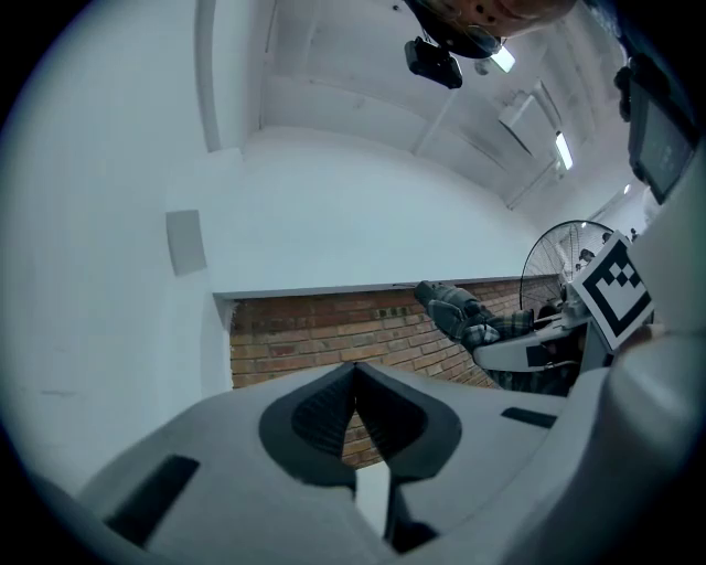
whether the surface at x=488, y=202 is farther from the viewer than the umbrella at x=473, y=321
True or false?
Answer:
True.
Depth of the surface at x=428, y=170 from the viewer (m)? A rough figure will do. Digits only.
Answer:
1.6
Would the surface at x=491, y=242 be farther from the viewpoint than the surface at x=455, y=238? True or false?
Answer:
True.
Determine the distance from the umbrella at x=473, y=321 to the surface at x=488, y=202. Use m. A rough figure will do. Digits only.
Answer:
2.8
Between the surface at x=455, y=238 and the surface at x=435, y=164, what's the distance (m)? A rough figure will do. Digits only.
Answer:
1.4
Work out how far the surface at x=491, y=242 is from the surface at x=428, y=170. Use m. A rough figure will do. Digits only.
Answer:
1.0
Depth comparison between the surface at x=305, y=366 and the surface at x=435, y=164: which is farther?
Answer:
surface at x=435, y=164
is the surface at x=276, y=368 further away than 0.3 metres from cam
True or false?
Answer:
True.
